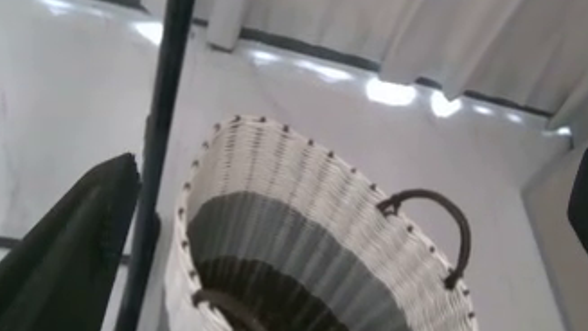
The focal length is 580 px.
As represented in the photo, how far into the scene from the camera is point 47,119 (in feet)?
4.05

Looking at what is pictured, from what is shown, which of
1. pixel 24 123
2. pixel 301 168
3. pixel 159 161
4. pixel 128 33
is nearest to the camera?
pixel 159 161

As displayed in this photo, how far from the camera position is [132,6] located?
58.34 inches

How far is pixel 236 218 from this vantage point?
0.93 m

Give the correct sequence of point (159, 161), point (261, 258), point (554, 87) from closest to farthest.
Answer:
point (159, 161) < point (261, 258) < point (554, 87)

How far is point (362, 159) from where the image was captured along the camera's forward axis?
4.815 ft

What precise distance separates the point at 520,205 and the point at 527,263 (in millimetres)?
177

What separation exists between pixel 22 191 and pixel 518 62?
4.274ft

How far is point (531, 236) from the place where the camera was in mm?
1501

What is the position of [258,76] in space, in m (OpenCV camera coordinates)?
(-0.091, -0.227, 1.505)

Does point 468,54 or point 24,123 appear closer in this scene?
point 24,123

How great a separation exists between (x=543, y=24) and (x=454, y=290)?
1.06 metres

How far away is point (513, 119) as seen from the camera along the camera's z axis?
1.73 metres

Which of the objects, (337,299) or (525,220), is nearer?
(337,299)

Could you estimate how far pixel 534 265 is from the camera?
144.7 cm

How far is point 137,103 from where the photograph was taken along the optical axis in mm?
1331

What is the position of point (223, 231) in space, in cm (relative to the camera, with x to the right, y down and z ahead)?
(-11.1, 10.5, 93.2)

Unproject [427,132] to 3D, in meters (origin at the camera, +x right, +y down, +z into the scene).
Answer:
(0.366, -0.091, 1.597)

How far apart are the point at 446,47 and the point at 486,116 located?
0.27m

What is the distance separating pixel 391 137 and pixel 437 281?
81.1 cm

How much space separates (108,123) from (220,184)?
52.8cm

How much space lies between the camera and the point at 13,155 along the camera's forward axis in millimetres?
1162

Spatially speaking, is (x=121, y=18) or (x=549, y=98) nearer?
(x=121, y=18)
